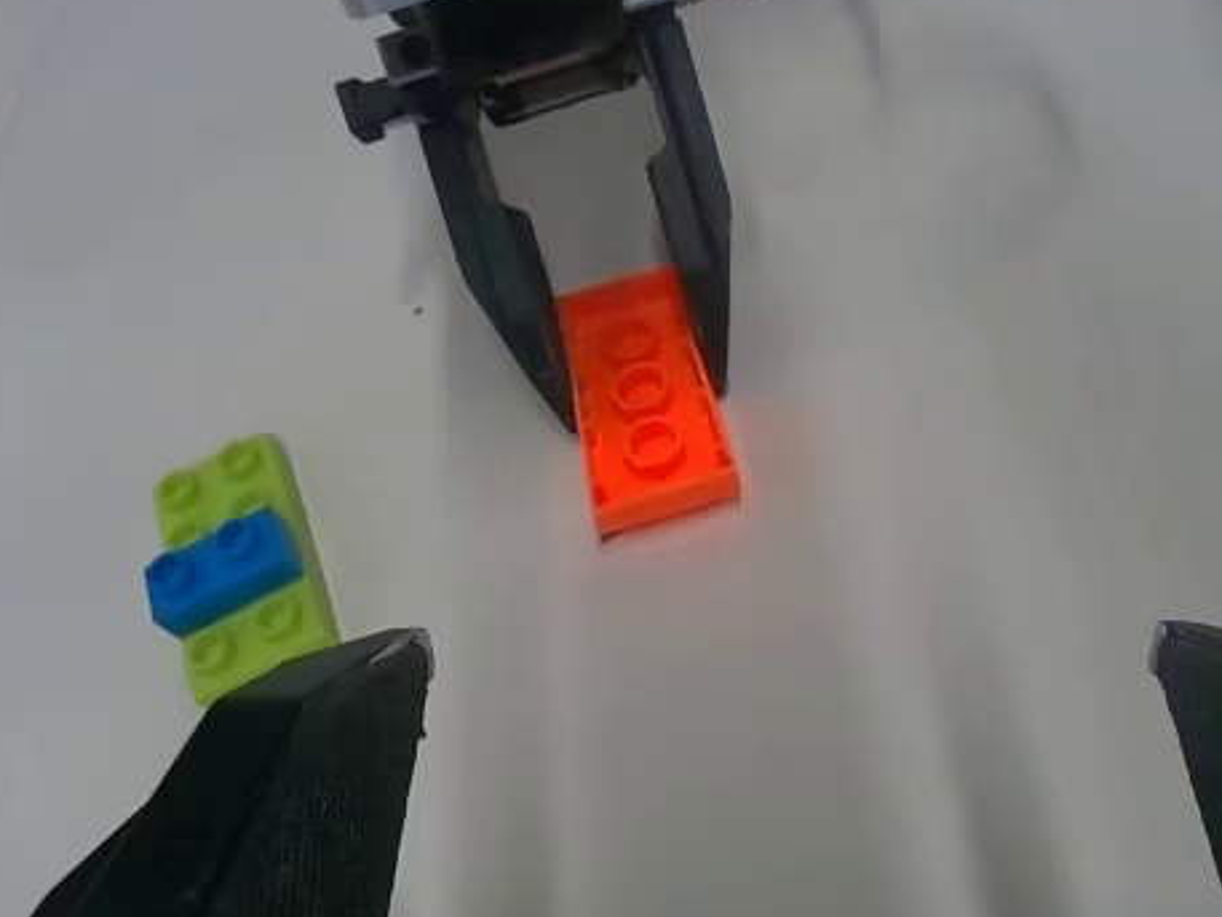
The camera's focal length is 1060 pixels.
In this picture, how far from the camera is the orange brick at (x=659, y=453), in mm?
around 224 millimetres

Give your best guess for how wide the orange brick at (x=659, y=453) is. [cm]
around 2.9 centimetres

